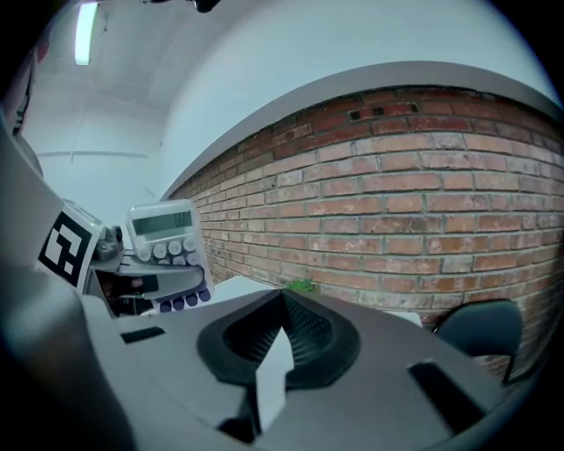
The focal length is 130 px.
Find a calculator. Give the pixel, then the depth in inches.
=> [164, 250], 5.0 inches
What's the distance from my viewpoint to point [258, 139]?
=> approximately 21.4 inches
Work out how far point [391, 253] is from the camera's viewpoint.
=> approximately 12.1 inches
